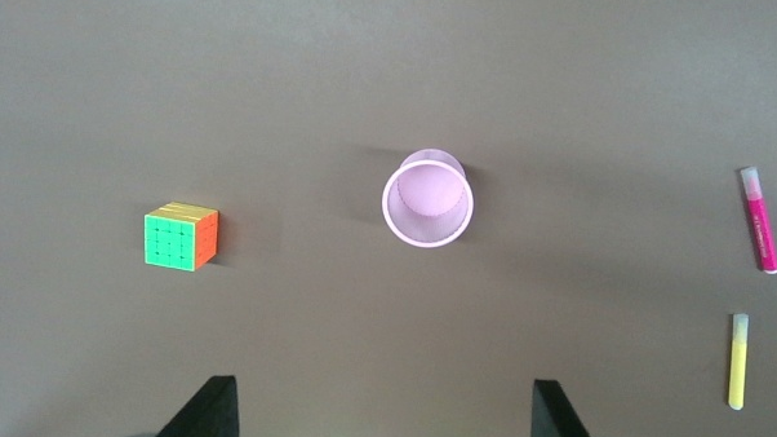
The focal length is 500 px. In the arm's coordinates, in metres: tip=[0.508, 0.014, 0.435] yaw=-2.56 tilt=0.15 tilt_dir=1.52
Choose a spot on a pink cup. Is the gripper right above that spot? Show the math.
Pink cup: at (427, 199)
Going straight down, the gripper lands at: (441, 197)
Error right in the image ~ -0.016 m
Error up in the image ~ -0.004 m
Image right, in the arm's axes = (cos(yaw), sin(yaw)) = (cos(-2.56), sin(-2.56)) = (-0.836, -0.549)
Image up, in the arm's axes = (-sin(yaw), cos(yaw)) = (0.549, -0.836)
Move = error right * image right + error up * image up = -0.016 * (-0.836, -0.549) + (-0.004) * (0.549, -0.836) = (0.011, 0.012) m
Target = tip + move = (0.508, 0.014) + (0.011, 0.012) = (0.519, 0.026) m
Distance to move = sqrt(0.011**2 + 0.012**2) = 0.016 m
Lined up (within 0.02 m)? 0.016 < 0.02, so yes
